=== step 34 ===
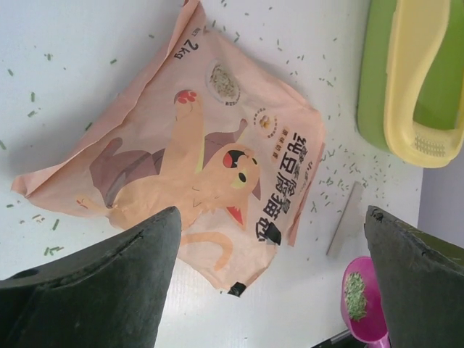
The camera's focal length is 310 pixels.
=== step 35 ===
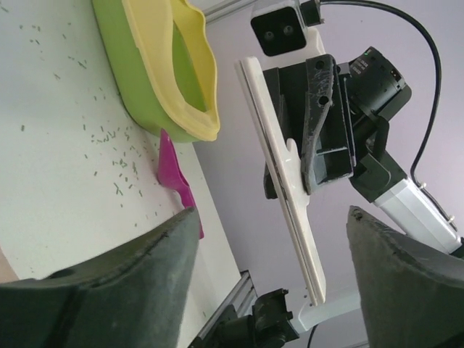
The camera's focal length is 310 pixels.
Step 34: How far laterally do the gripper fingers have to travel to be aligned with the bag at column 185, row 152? About 8.6cm left.
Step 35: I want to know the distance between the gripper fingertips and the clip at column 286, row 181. 2.2cm from the fingertips.
